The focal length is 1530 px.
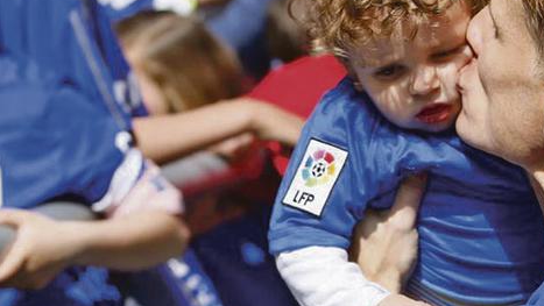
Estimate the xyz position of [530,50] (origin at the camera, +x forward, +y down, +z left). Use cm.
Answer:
(188, -13, -32)

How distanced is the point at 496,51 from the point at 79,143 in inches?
51.1

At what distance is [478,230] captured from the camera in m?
2.19

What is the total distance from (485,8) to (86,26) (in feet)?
5.21

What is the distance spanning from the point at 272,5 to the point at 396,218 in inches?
92.5

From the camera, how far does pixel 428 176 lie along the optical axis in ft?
7.34

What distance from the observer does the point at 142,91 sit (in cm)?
394

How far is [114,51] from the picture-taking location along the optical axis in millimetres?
3611

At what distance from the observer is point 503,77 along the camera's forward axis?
192 centimetres

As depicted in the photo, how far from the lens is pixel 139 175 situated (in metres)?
3.07

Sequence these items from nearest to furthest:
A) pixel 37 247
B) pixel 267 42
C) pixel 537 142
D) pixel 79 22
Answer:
pixel 537 142, pixel 37 247, pixel 79 22, pixel 267 42

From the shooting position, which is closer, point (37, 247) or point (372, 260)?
point (372, 260)

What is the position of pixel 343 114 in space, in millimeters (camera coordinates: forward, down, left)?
(2253, -57, -105)

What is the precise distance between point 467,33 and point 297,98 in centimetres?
150

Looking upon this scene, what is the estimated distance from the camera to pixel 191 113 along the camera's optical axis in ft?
11.6

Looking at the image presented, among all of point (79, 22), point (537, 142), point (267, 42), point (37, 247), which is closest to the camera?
point (537, 142)

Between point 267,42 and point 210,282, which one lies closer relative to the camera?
point 210,282

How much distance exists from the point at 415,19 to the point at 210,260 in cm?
189

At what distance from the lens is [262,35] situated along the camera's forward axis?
180 inches

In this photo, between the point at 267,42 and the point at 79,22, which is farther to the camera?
the point at 267,42

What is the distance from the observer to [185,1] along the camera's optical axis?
14.3 feet

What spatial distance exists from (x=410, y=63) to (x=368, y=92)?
0.09 metres

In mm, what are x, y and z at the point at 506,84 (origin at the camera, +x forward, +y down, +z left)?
(1922, -86, -294)
